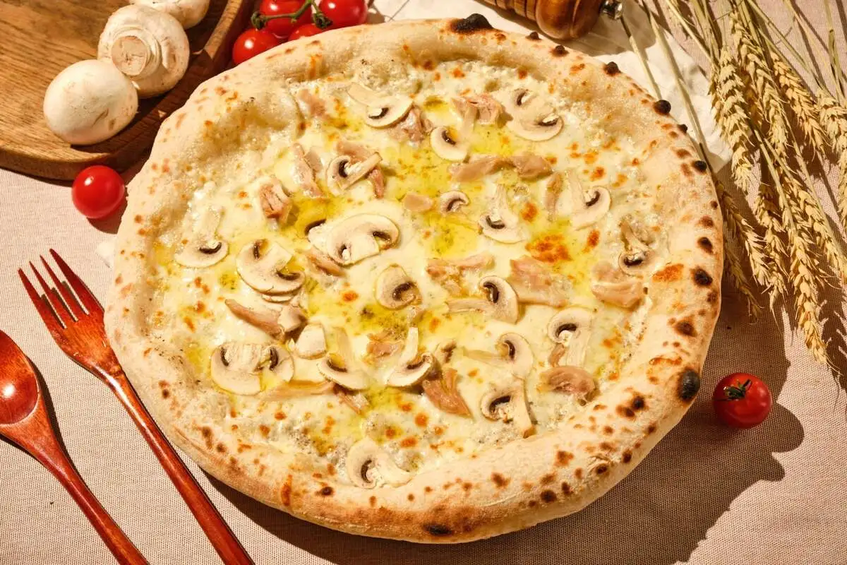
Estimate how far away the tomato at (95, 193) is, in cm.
78.2
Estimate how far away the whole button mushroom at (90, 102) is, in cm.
78.3
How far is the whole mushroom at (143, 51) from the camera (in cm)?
79.5
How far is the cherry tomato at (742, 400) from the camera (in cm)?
71.2
